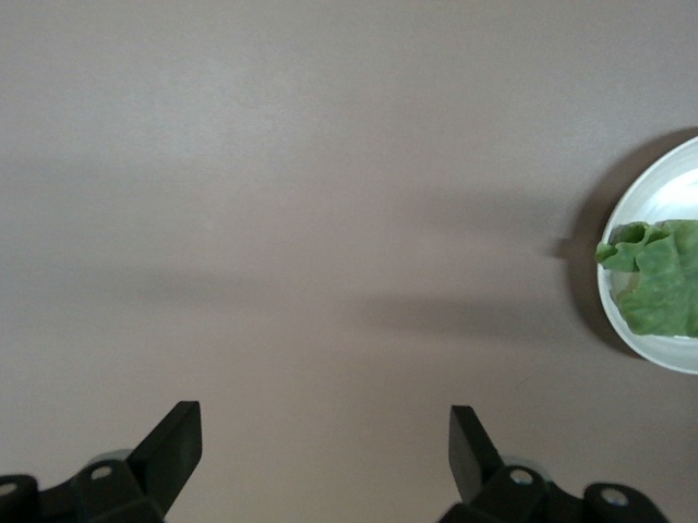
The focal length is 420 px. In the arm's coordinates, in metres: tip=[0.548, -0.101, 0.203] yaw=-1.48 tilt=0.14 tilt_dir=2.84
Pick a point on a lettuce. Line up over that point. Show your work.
Lettuce: at (660, 288)
Spot straight below the gripper: (352, 286)
Gap right in the picture ≈ 0.247 m
Gap up in the picture ≈ 0.002 m
Picture right, in the arm's axes = (cos(yaw), sin(yaw)) = (cos(-1.48), sin(-1.48)) = (0.091, -0.996)
Picture up, in the arm's axes = (-sin(yaw), cos(yaw)) = (0.996, 0.091)
Move = gap right × picture right + gap up × picture up = 0.247 × (0.091, -0.996) + 0.002 × (0.996, 0.091) = (0.024, -0.246) m
Target = tip + move = (0.548, -0.101) + (0.024, -0.246) = (0.572, -0.347) m
Length of the move = √(0.024² + (-0.246)²) = 0.247 m
Lined up already (within 0.02 m)? 0.247 ≥ 0.02, so no
